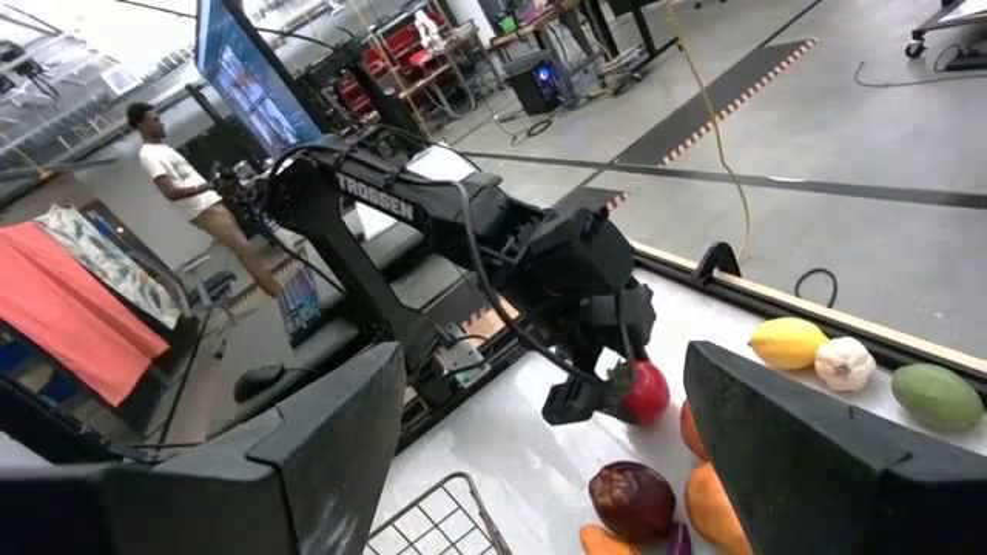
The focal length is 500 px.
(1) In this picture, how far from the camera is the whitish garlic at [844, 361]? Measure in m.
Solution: 0.459 m
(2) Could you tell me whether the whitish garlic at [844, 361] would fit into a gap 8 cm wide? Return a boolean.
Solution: True
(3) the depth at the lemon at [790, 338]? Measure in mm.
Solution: 504 mm
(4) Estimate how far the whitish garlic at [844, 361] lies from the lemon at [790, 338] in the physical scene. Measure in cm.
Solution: 5.4 cm
